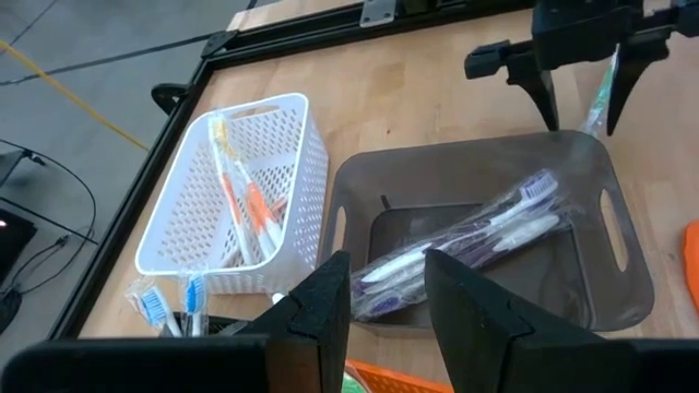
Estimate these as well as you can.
> Would pixel (x=581, y=152) be more than 200 millimeters from the camera in this shot?
Yes
> Would pixel (x=291, y=139) be more than 600 millimeters from the camera in this shot?
No
> Would pixel (x=510, y=236) be more than 500 millimeters from the camera in this shot?
No
> Would pixel (x=644, y=27) be more than 480 millimeters from the camera in this shot?
No
> Would pixel (x=472, y=118) be more than 270 millimeters from the camera in this shot?
Yes
